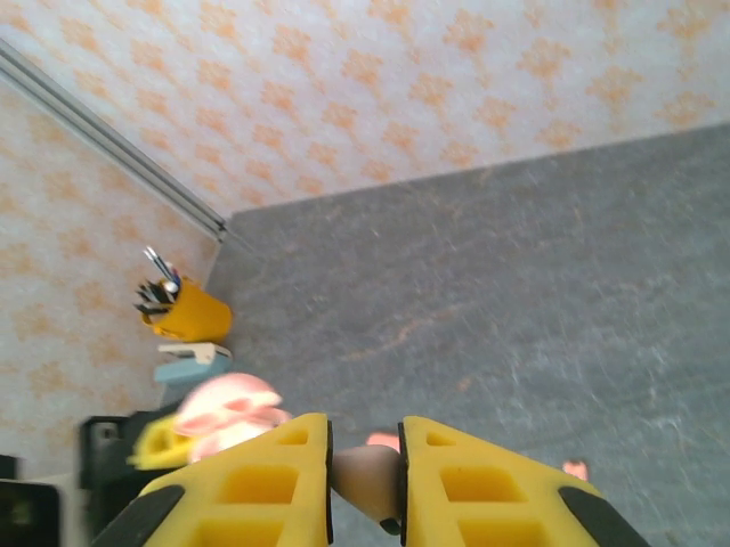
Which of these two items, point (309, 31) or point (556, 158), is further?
point (556, 158)

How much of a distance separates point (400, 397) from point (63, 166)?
66.9cm

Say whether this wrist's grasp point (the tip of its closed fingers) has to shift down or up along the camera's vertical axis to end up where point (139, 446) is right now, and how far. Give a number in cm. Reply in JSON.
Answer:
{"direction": "down", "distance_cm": 5.0}

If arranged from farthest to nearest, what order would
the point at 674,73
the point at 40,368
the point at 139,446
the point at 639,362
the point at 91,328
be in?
1. the point at 91,328
2. the point at 40,368
3. the point at 674,73
4. the point at 639,362
5. the point at 139,446

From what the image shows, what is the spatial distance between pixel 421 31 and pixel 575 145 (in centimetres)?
27.2

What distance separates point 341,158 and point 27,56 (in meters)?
0.50

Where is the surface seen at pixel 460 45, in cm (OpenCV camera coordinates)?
(10.8, -26.8, 52.8)

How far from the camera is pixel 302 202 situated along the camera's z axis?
0.87 metres

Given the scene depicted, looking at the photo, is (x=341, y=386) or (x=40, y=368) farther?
(x=40, y=368)

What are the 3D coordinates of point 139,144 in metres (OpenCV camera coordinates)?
(-0.423, -0.231, 0.814)

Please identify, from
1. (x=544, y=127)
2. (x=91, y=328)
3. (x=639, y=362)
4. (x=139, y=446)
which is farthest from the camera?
(x=91, y=328)

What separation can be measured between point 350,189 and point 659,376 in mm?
553

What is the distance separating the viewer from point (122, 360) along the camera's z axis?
80.5 cm

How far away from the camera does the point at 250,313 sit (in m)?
0.78

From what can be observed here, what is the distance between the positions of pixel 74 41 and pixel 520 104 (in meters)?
0.63

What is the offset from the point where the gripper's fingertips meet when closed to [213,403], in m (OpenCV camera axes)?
(-0.068, 0.023, 0.100)

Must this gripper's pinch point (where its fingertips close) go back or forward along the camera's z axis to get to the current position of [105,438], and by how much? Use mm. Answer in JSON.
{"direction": "forward", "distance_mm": 142}

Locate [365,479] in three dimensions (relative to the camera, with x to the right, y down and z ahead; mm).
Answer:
(-1, 42, 89)

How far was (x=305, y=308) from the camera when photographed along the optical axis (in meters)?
0.73

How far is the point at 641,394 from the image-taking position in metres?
0.45

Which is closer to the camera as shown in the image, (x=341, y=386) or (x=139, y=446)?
(x=139, y=446)

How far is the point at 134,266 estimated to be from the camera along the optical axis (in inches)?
33.01

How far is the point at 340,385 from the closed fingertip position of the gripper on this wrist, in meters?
0.54

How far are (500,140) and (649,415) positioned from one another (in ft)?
1.32

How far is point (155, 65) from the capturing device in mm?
646

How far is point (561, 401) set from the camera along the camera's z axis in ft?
1.57

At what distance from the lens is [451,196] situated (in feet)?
2.29
